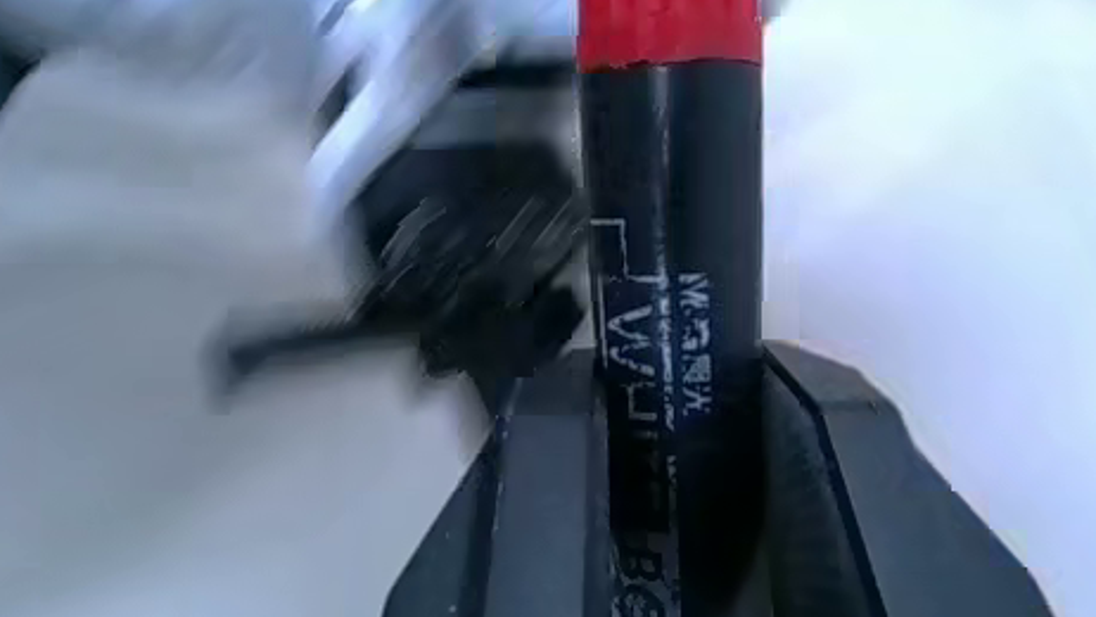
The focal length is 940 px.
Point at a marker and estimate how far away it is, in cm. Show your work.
Position in the image: (672, 29)
Edge pixels: (594, 302), (760, 299)
Size in the image = √((760 - 594)² + (302 - 299)²) = 166 px
True size ≈ 1.6 cm
Distance from the camera = focal length × true size / size in the image = 940 × 1.6 / 166 = 9.1 cm
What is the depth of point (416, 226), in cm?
20.4
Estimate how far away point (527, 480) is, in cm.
7.2
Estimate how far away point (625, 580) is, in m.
0.091
